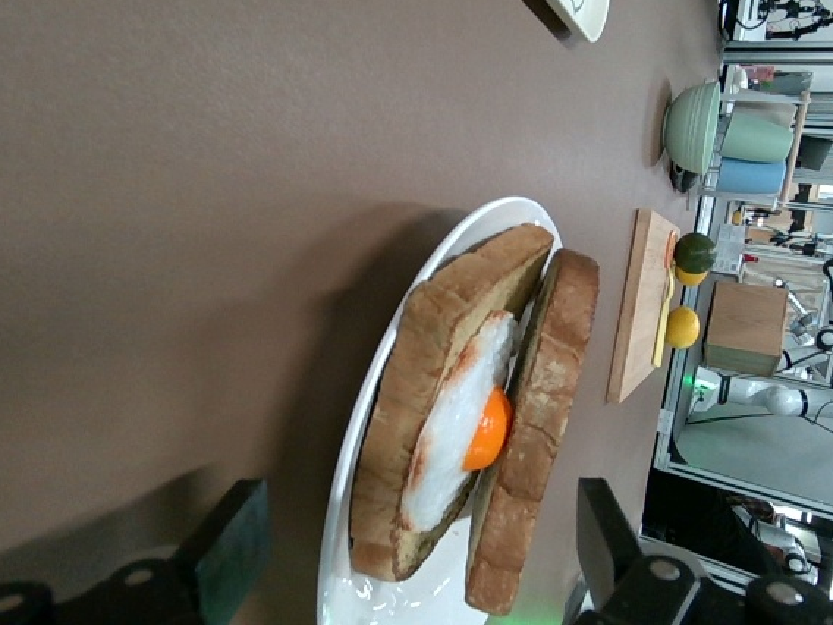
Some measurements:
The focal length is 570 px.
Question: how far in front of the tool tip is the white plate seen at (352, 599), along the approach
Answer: about 1.1 in

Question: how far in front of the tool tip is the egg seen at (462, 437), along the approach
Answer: about 1.3 in

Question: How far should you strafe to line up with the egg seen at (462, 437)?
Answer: 0.4 in right

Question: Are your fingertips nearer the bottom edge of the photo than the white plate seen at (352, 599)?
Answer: no

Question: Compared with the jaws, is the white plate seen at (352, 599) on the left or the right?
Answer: left

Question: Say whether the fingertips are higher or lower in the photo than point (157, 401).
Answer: lower

